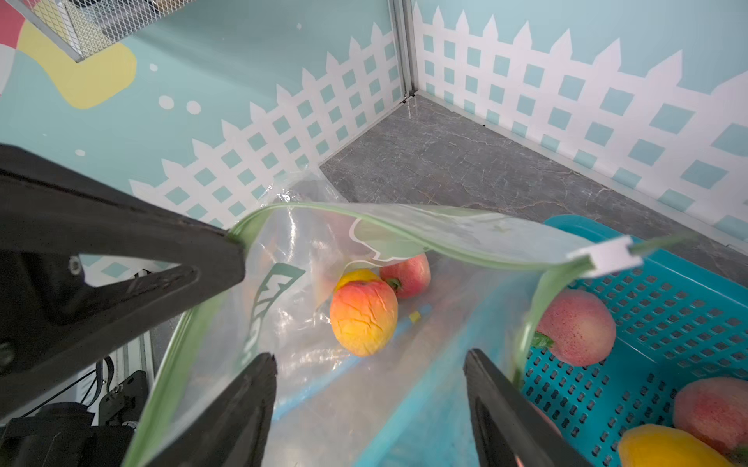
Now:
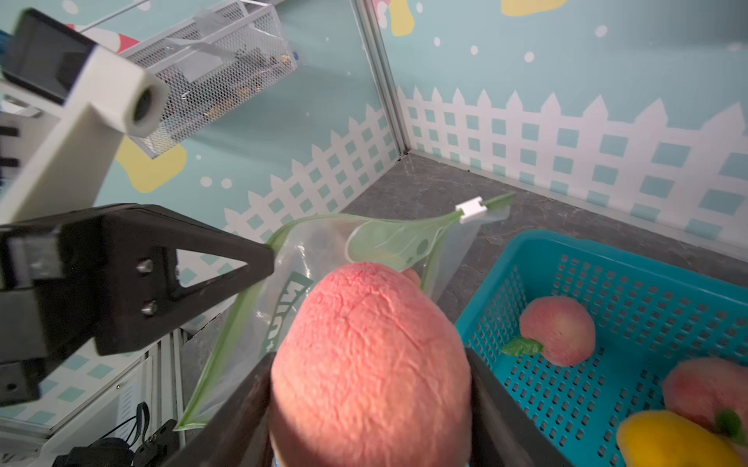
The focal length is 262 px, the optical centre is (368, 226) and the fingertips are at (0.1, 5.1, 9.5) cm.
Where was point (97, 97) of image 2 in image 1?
out of view
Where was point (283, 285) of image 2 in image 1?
[262, 280]
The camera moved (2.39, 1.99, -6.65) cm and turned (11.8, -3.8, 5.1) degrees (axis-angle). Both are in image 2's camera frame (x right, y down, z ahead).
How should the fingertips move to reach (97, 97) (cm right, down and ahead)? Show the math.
In image 1: out of view, so can't triangulate
Depth by eye ~ 12.0 cm
Right of the camera ~ -12.5 cm
Down from the camera ~ -5.5 cm
Offset = (right, down, depth) - fingertips = (-12.5, -5.5, 12.0) - (0.1, 5.1, 9.5) = (-12.6, -10.6, 2.5) cm
Would the fingertips close on that exact spot? no
